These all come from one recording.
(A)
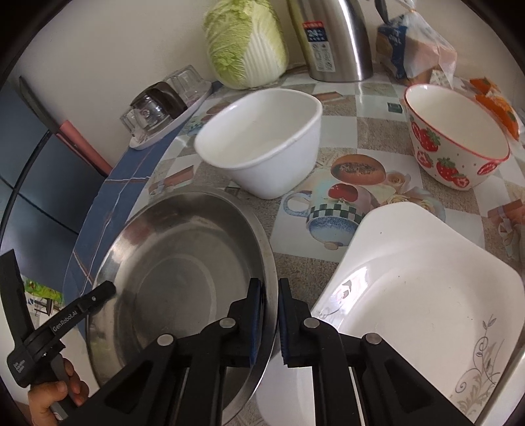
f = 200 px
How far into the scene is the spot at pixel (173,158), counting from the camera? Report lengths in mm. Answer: 293 millimetres
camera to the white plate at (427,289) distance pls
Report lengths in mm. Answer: 100 millimetres
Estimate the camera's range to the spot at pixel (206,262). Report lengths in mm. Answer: 171 millimetres
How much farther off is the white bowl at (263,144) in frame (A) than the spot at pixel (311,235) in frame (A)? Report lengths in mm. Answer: 66 millimetres
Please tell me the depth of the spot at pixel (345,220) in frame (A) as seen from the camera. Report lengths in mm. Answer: 152 millimetres
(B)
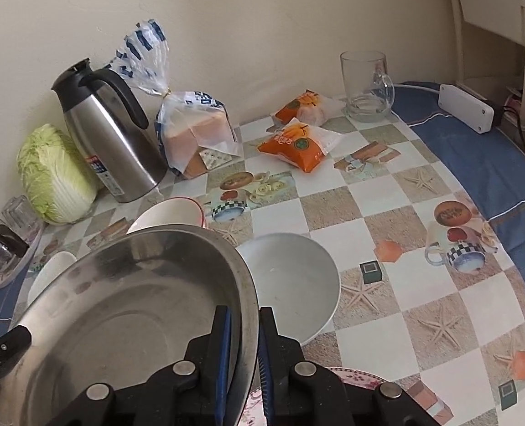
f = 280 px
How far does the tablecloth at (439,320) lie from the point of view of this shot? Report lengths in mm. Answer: 206 millimetres
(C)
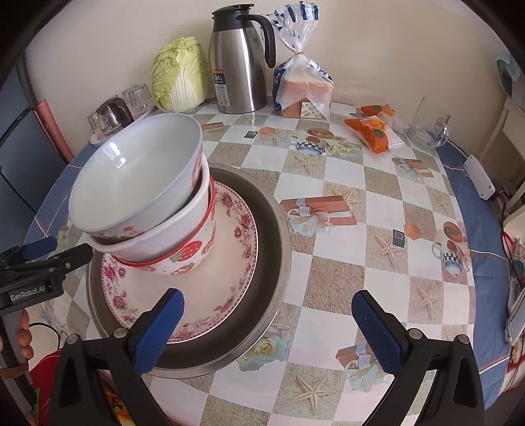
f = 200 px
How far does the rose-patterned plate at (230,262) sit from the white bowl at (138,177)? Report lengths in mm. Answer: 119 millimetres
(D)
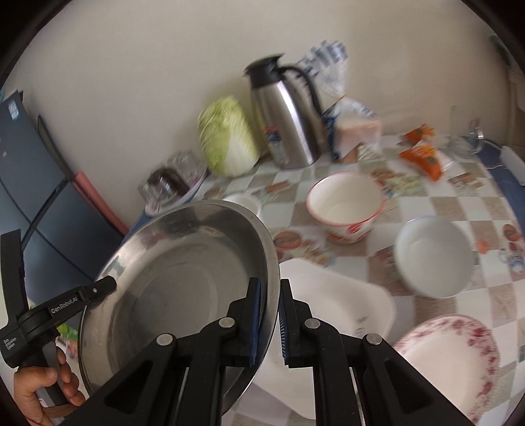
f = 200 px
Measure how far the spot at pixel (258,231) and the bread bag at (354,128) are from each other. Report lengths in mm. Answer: 328 millimetres
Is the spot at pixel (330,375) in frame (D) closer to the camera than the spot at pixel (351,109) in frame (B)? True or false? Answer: True
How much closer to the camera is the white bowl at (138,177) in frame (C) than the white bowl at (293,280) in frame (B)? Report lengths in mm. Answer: 113 millimetres
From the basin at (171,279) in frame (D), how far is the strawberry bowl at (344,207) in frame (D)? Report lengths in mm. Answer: 283 millimetres
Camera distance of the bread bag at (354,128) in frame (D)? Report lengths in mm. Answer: 328 millimetres
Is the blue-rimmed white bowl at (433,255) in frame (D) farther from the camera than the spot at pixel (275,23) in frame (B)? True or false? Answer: False
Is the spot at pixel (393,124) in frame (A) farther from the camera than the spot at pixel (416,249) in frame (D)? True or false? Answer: False
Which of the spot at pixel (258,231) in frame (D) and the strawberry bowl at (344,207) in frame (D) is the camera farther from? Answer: The strawberry bowl at (344,207) in frame (D)
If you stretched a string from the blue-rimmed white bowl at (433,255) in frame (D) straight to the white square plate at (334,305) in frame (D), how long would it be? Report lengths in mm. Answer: 150 millimetres
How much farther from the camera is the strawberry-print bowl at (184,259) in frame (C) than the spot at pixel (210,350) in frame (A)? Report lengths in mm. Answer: 86 millimetres
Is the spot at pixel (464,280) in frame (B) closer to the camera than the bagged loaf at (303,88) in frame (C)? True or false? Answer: True
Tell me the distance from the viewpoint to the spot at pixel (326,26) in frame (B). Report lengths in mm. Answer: 442 millimetres
